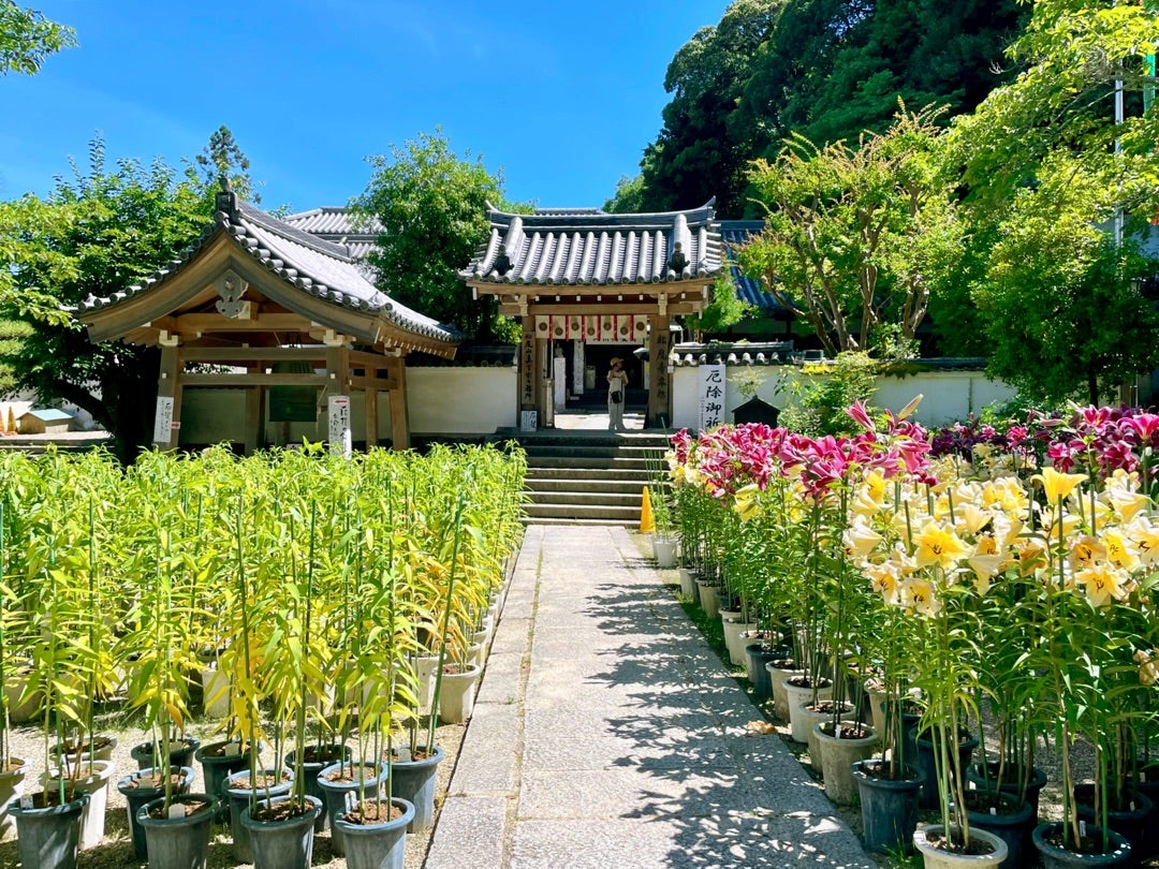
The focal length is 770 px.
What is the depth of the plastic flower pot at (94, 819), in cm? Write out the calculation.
Edges: (83, 761), (83, 849)
Physical size ≈ 31.9 cm
Apparent size = 849 - 761 = 88 px
Depth = focal length × physical size / apparent size = 770 × 31.9 / 88 = 279.1 cm
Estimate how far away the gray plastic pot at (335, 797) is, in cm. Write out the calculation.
Edges: (341, 761), (341, 855)
Physical size ≈ 32.3 cm
Apparent size = 855 - 761 = 94 px
Depth = focal length × physical size / apparent size = 770 × 32.3 / 94 = 264.6 cm
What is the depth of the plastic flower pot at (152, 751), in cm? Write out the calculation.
Edges: (130, 753), (197, 748)
Physical size ≈ 26.2 cm
Apparent size = √((197 - 130)² + (753 - 748)²) = 67 px
Depth = focal length × physical size / apparent size = 770 × 26.2 / 67 = 301.1 cm
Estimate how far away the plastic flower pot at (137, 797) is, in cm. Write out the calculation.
Edges: (192, 768), (136, 858)
Physical size ≈ 36.7 cm
Apparent size = √((192 - 136)² + (858 - 768)²) = 106 px
Depth = focal length × physical size / apparent size = 770 × 36.7 / 106 = 266.6 cm
